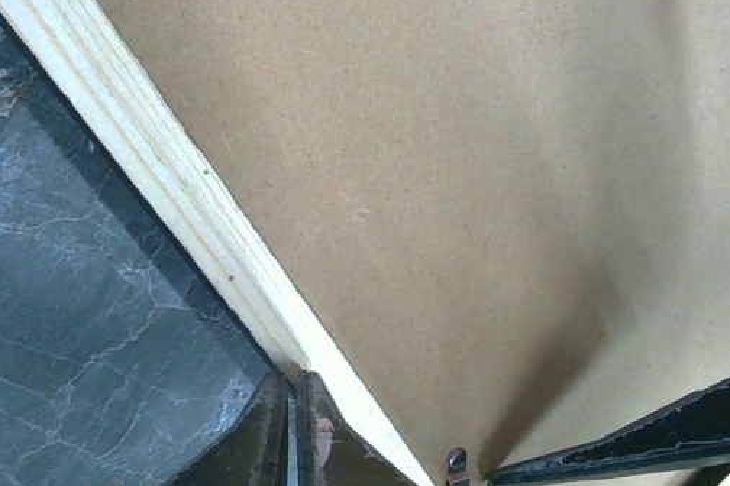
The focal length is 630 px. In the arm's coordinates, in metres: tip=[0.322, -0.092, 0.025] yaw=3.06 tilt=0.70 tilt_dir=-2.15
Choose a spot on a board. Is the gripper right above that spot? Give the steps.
Board: at (516, 175)
Going straight down, the gripper lands at: (263, 358)
Gap right in the image ≈ 0.073 m
Gap up in the image ≈ 0.045 m
Image right, in the arm's axes = (cos(yaw), sin(yaw)) = (cos(3.06), sin(3.06)) = (-0.997, 0.082)
Image up, in the arm's axes = (-sin(yaw), cos(yaw)) = (-0.082, -0.997)
Move = gap right × image right + gap up × image up = 0.073 × (-0.997, 0.082) + 0.045 × (-0.082, -0.997) = (-0.076, -0.039) m
Target = tip + move = (0.322, -0.092) + (-0.076, -0.039) = (0.246, -0.131) m
Distance to move = √((-0.076)² + (-0.039)²) = 0.085 m
Lined up (within 0.02 m)? 0.085 ≥ 0.02, so no
